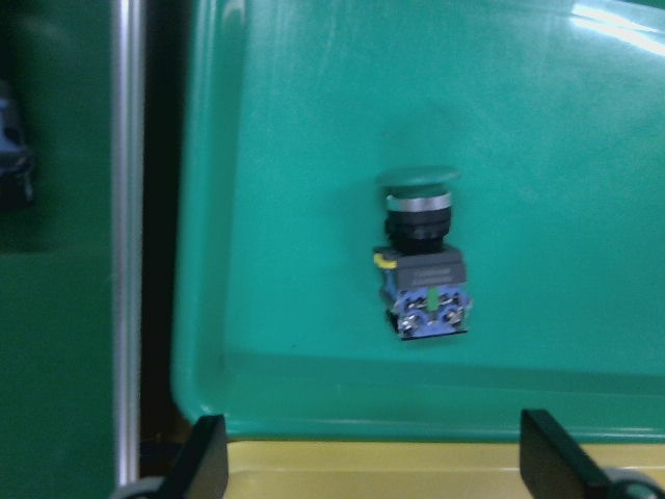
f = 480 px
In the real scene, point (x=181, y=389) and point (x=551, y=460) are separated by 6.0 inches, point to point.
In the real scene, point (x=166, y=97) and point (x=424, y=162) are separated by 4.9 inches, point to point.
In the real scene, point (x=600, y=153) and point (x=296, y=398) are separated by 7.8 inches, point to point.
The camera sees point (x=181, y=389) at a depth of 8.4 inches.
